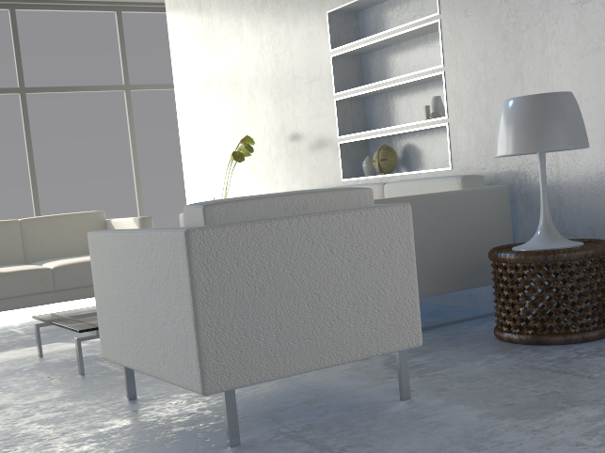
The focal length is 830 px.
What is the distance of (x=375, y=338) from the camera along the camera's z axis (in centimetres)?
244

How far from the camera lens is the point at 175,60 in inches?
265

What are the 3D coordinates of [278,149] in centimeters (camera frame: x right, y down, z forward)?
(-16, -50, 554)

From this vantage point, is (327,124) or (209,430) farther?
(327,124)

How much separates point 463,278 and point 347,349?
1.44 meters

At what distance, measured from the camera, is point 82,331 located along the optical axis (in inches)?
130

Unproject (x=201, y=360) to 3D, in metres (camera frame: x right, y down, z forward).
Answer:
(-0.26, 0.35, 2.14)

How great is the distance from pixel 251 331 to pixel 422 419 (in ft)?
1.77

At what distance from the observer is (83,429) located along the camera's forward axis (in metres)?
2.50

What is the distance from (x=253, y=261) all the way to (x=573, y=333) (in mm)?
1461

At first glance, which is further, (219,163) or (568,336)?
(219,163)

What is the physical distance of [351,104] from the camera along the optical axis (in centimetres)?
501

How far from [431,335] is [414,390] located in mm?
901

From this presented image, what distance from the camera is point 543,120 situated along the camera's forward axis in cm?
313

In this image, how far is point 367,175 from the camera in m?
4.92

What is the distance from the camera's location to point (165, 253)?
2241 millimetres

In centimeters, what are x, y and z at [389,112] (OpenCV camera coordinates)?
(50, -66, 490)

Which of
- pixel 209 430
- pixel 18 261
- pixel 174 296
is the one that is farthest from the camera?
pixel 18 261

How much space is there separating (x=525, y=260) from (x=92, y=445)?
171cm

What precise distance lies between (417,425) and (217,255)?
2.33ft

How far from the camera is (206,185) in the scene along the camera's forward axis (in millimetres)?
6500

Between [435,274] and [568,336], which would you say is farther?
[435,274]

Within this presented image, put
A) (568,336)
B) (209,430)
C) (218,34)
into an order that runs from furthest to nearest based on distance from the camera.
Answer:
1. (218,34)
2. (568,336)
3. (209,430)
